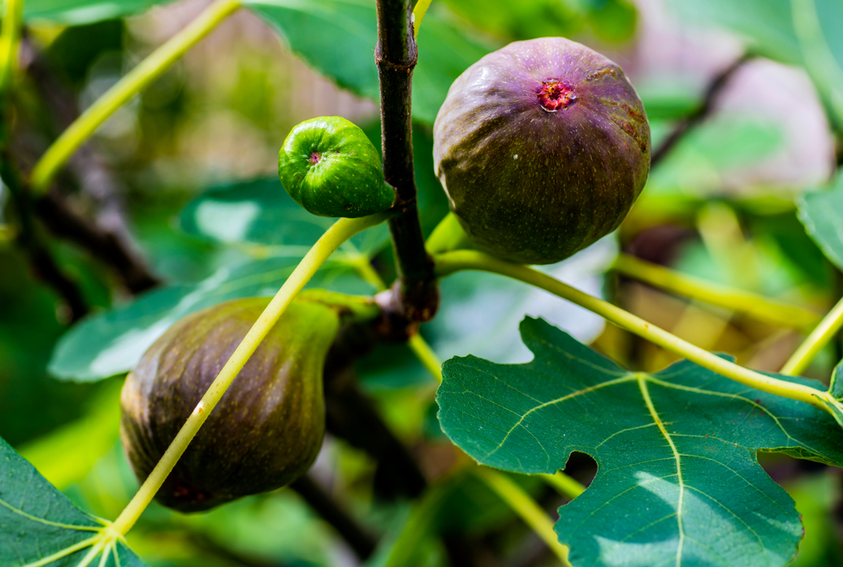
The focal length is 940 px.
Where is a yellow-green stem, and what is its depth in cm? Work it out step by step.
Pixel: (630, 324)
Opposite edges: (434, 257), (829, 409)
Size in the image = √((829 − 434)² + (409 − 257)²) = 423 px
Actual size ≈ 9.3 cm
Depth = focal length × actual size / size in the image = 940 × 9.3 / 423 = 20.7 cm
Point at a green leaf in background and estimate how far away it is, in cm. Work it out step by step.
Pixel: (169, 305)
Opposite edges: (51, 361), (344, 262)
Size in the image = √((344 − 51)² + (361 − 262)²) = 309 px
Actual size ≈ 9.3 cm
Depth = focal length × actual size / size in the image = 940 × 9.3 / 309 = 28.3 cm
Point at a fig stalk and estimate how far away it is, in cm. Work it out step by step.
Pixel: (240, 361)
Opposite edges: (116, 530), (382, 214)
Size in the image = √((382 − 116)² + (530 − 214)²) = 413 px
Actual size ≈ 8.2 cm
Depth = focal length × actual size / size in the image = 940 × 8.2 / 413 = 18.7 cm
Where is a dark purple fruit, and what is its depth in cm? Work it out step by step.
Pixel: (541, 150)
Opposite edges: (502, 258), (580, 45)
Size in the image = √((580 − 502)² + (258 − 45)²) = 227 px
Actual size ≈ 4.6 cm
Depth = focal length × actual size / size in the image = 940 × 4.6 / 227 = 19.0 cm
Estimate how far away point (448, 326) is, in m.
0.346
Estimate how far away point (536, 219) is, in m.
0.190
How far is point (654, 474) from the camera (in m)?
0.191
